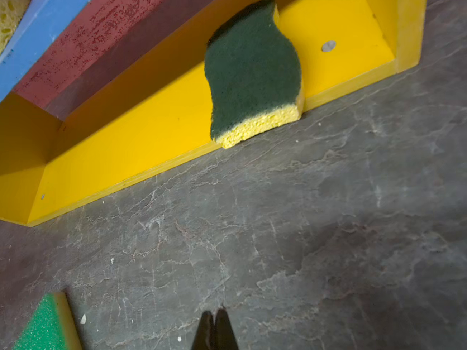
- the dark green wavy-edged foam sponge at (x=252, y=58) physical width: 0.07 metres.
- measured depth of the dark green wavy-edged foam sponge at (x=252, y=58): 0.18 metres.
